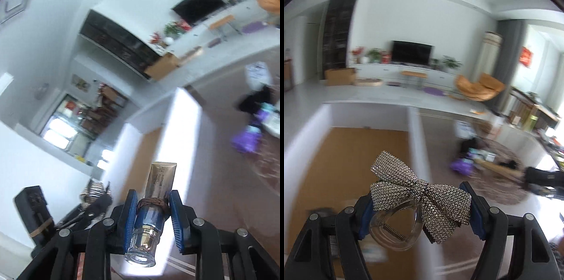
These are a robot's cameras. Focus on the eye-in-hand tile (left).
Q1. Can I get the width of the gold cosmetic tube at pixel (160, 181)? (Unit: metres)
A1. 0.021 metres

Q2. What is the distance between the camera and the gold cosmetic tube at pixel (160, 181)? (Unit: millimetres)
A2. 125 millimetres

